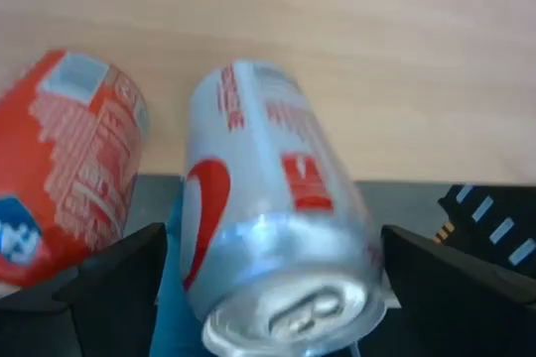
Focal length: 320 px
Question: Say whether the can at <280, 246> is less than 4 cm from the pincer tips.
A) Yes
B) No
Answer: A

